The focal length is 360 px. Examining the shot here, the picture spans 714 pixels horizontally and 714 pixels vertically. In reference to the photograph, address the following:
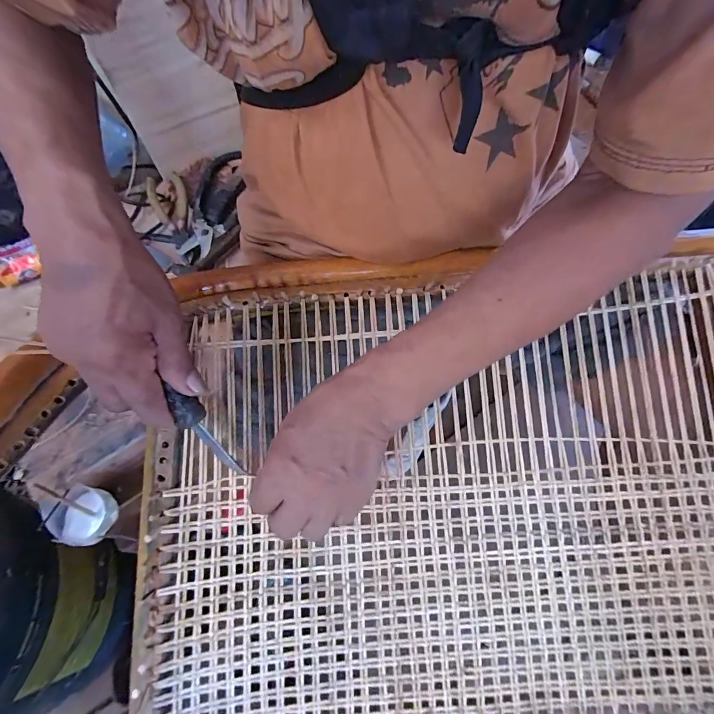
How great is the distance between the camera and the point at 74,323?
20.7cm

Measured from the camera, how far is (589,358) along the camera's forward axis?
32.3cm

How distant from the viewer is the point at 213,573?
0.922 ft

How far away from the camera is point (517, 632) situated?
0.286m

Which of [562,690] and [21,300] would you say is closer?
[562,690]

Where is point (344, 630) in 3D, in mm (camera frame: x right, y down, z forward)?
(-9, 215, 284)

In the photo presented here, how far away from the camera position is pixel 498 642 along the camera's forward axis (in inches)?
11.22

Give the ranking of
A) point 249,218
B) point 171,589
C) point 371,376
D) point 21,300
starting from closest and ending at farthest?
point 371,376, point 171,589, point 249,218, point 21,300

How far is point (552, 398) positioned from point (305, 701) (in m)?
0.313

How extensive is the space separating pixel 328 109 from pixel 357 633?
39.1 cm

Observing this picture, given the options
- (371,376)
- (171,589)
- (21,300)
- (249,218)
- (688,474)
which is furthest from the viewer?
(21,300)

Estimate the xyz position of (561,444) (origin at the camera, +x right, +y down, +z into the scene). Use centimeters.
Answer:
(17.6, 7.5, 30.9)

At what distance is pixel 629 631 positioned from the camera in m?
0.285

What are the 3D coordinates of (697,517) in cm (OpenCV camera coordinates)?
(28.2, 13.4, 29.7)

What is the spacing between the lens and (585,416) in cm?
31.4

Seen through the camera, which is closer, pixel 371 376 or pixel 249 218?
pixel 371 376

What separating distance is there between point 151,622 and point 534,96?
0.450m

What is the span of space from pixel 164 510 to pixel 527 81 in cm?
39.3

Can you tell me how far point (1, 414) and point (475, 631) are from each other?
37.6 cm

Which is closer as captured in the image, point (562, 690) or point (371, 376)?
point (371, 376)

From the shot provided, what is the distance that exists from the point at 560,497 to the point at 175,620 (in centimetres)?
31.7

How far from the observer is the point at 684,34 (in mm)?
163

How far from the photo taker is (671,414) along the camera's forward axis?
31.1cm
